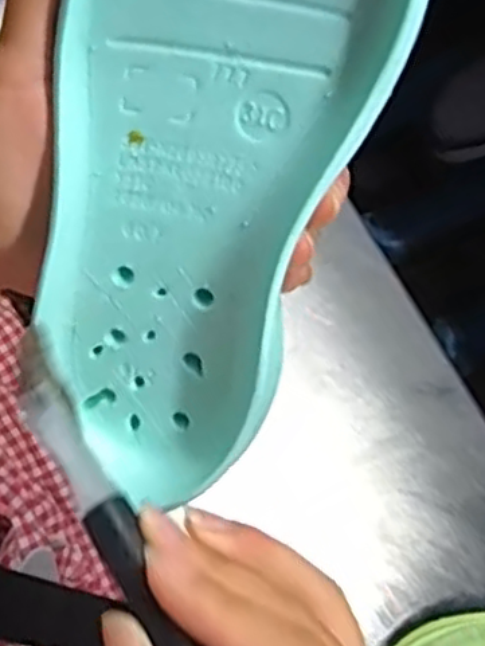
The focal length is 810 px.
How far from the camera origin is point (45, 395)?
0.756 ft

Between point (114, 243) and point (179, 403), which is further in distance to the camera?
point (179, 403)

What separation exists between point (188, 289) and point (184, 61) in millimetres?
67

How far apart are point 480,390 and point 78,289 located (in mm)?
563

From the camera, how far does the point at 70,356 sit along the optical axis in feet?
0.835

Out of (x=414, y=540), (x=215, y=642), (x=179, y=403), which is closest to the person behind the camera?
(x=215, y=642)

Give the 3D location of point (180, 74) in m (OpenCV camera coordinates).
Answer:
(-0.016, -0.067, 0.211)

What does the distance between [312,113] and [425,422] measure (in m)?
0.423

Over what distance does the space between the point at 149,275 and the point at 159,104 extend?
0.053 metres

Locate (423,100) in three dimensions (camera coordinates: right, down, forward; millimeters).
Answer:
(153, -194, 709)

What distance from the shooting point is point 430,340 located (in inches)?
24.43

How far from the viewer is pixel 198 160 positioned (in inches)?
8.73

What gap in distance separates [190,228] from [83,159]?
0.119 feet

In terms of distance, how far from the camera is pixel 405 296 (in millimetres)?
626

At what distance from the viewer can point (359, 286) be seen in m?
0.611

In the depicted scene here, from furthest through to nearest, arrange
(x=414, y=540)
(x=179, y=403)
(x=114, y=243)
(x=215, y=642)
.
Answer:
(x=414, y=540)
(x=179, y=403)
(x=114, y=243)
(x=215, y=642)

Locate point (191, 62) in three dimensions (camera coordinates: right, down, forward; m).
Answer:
(-0.013, -0.070, 0.209)

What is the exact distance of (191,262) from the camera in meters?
0.237

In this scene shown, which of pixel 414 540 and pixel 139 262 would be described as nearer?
pixel 139 262

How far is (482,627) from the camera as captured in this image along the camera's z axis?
54.8cm

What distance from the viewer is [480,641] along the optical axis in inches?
21.42

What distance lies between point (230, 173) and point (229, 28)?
40 mm

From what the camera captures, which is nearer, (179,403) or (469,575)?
(179,403)
